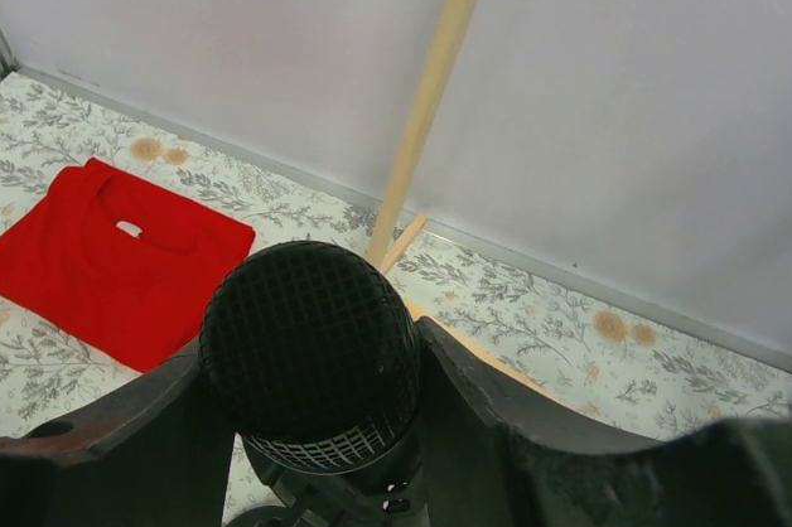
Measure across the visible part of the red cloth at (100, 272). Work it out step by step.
True size: about 19.5 cm
Edge pixels: (68, 332), (149, 183)
Apparent size = sqrt((149 - 68)^2 + (332 - 183)^2) = 170 px
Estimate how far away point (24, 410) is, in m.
0.517
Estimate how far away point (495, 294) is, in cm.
64.4
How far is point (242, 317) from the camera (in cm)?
11.7
